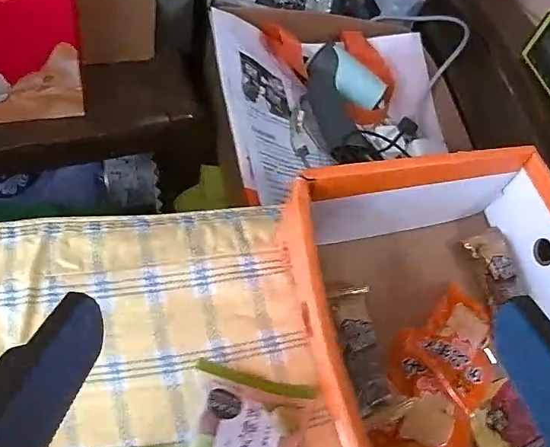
- does the camera sit more than 10 centimeters from the spot at pixel x=419, y=403
- Yes
- Which is nearer to the camera, would you say: the spot at pixel x=47, y=178 or the spot at pixel x=343, y=427?
- The spot at pixel x=343, y=427
- Is it the spot at pixel x=207, y=255 or the spot at pixel x=232, y=178 that's closer to the camera?
- The spot at pixel x=207, y=255
- I'd like the distance from the camera to the spot at pixel x=156, y=96. [cm]
- 57.5 centimeters
- Depth estimate for the spot at pixel x=93, y=58, please. [cm]
- 56.4 centimeters
